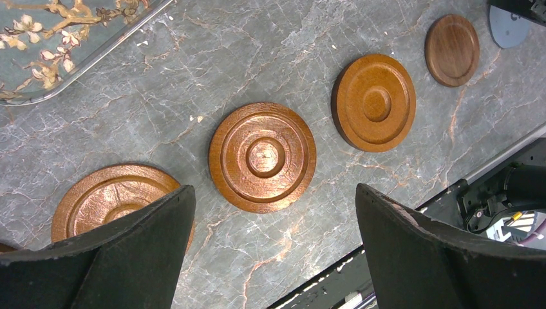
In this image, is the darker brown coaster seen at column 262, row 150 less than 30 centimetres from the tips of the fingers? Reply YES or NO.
YES
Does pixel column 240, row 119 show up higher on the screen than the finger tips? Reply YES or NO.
YES
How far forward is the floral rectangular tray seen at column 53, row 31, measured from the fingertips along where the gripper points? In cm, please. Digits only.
13.0
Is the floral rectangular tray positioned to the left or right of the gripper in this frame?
left
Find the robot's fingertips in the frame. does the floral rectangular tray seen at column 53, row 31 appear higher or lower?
higher
